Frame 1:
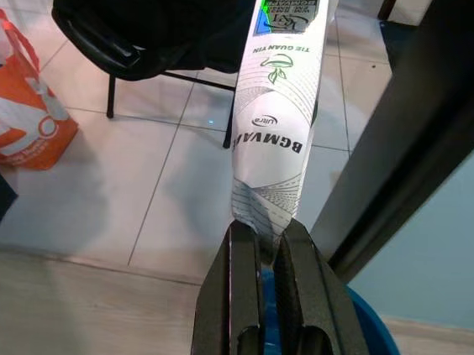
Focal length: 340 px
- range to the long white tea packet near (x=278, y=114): 3.7in
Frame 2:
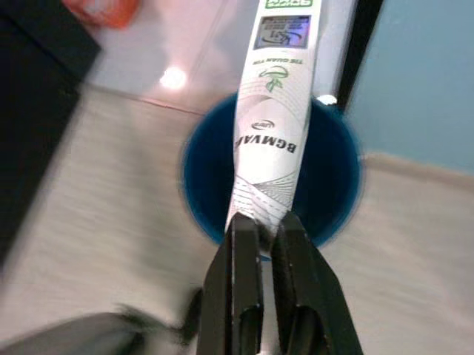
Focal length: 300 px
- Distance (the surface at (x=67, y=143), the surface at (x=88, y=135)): 2.9in
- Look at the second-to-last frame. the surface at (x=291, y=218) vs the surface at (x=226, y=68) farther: the surface at (x=226, y=68)
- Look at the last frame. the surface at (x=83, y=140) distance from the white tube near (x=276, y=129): 38.4in
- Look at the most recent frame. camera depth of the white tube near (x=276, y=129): 4.8in
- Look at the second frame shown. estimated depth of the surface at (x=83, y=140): 37.4in
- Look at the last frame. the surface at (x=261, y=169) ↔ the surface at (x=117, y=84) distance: 39.4in
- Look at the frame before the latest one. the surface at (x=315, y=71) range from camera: 4.1in
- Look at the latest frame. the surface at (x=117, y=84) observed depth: 38.5in
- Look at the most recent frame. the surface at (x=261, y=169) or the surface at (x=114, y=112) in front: the surface at (x=261, y=169)
